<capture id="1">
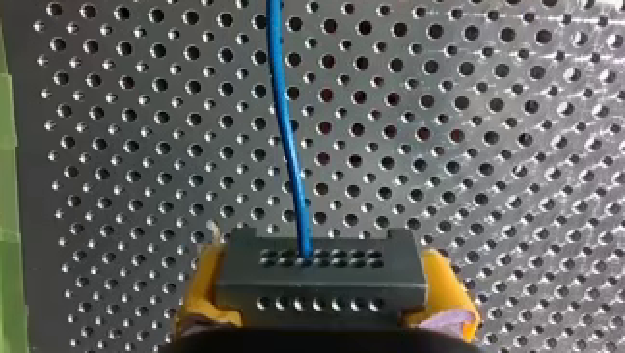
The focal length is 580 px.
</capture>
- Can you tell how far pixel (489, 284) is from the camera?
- 38.2 centimetres
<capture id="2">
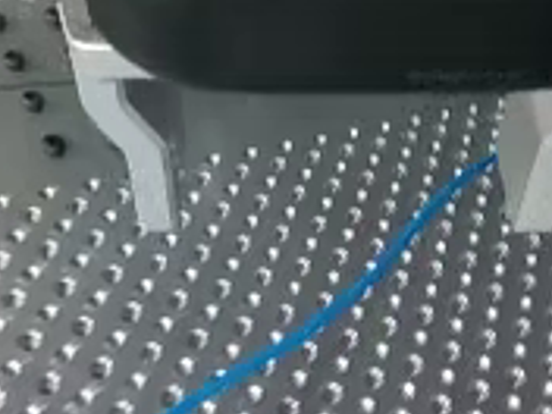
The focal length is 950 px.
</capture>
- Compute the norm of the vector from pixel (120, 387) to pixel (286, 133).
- 16.8 centimetres
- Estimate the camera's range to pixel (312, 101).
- 49.2 centimetres
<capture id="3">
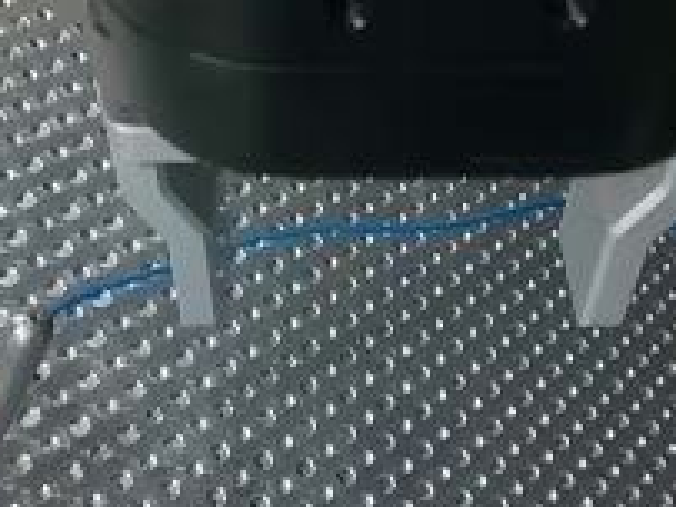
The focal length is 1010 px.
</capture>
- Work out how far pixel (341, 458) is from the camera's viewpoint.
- 45.4 centimetres
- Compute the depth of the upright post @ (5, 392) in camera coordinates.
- 27.8 centimetres
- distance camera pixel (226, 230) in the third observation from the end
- 38.1 centimetres
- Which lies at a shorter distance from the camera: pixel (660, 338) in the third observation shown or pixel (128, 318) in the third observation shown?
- pixel (128, 318) in the third observation shown
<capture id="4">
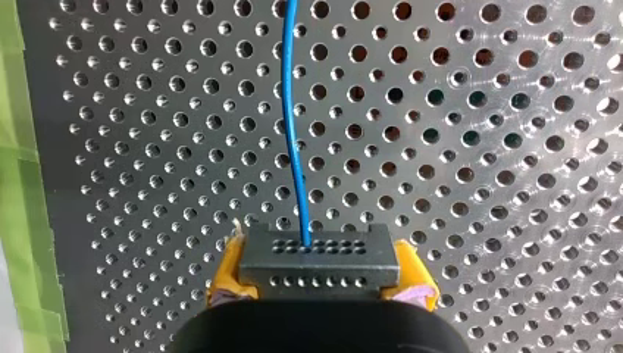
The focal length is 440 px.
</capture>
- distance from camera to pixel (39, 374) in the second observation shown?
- 35.0 centimetres
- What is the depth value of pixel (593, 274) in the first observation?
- 37.6 centimetres
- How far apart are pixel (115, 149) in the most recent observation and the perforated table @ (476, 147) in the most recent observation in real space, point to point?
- 21.0 centimetres
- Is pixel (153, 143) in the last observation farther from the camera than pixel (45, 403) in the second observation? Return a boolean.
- false
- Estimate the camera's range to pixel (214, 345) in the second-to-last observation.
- 45.6 centimetres
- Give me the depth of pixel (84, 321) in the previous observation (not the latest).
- 43.3 centimetres
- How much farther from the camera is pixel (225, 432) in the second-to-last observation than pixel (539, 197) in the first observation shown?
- 7.6 centimetres
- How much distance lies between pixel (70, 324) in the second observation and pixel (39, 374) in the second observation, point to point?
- 2.5 centimetres
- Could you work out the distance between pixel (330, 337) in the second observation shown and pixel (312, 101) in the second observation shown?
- 14.7 centimetres
